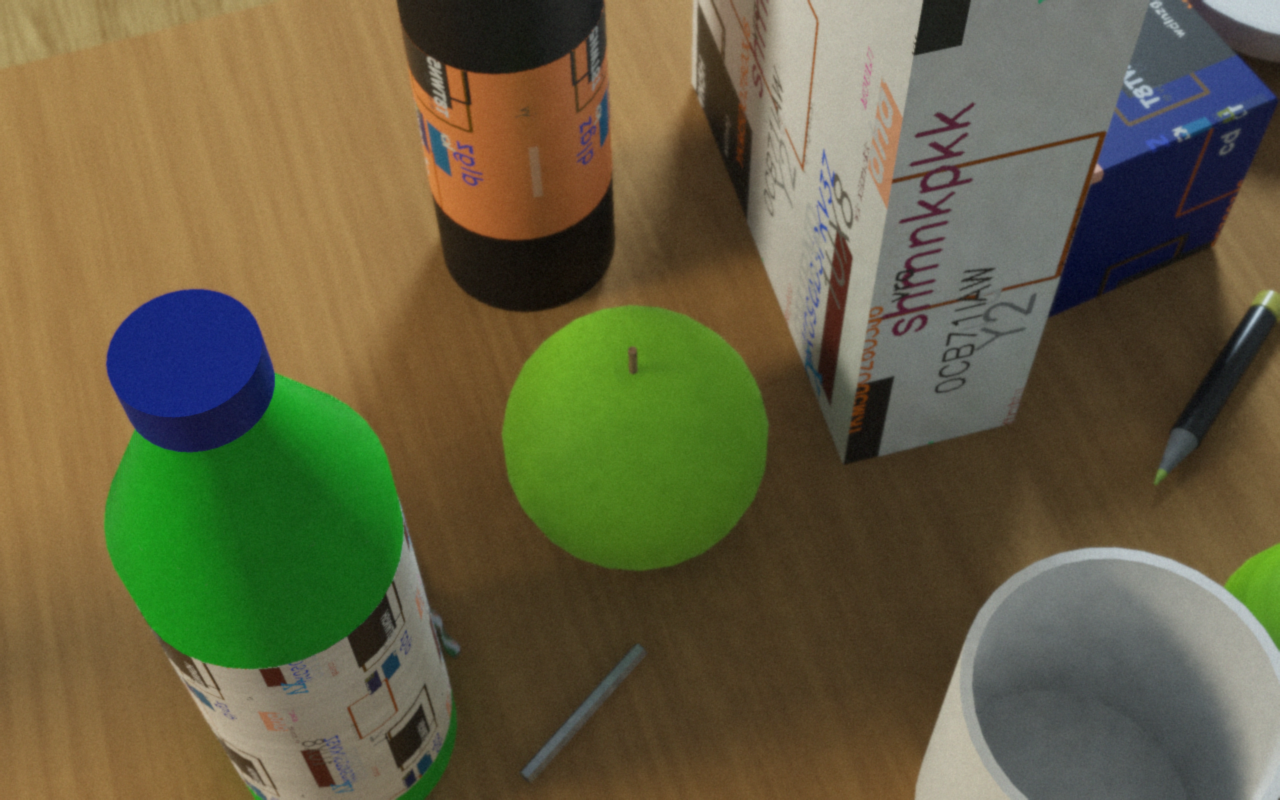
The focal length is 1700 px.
farther of the bottle at column 273, row 561 and the pen at column 1221, row 380 - The pen.
distance camera to point column 1162, row 547 - 52.2 cm.
point column 659, row 412 depth (from camera) - 46.8 cm.
the bottle at column 273, row 561 → point column 937, row 616 length - 23.0 cm.
point column 659, row 412 to the pen at column 1221, row 380 dist - 19.5 cm.
farther target (point column 933, row 59, point column 703, row 104) - Point column 703, row 104.
direct distance point column 655, row 209–point column 933, row 59 - 21.9 cm.
point column 655, row 209 depth - 59.6 cm.
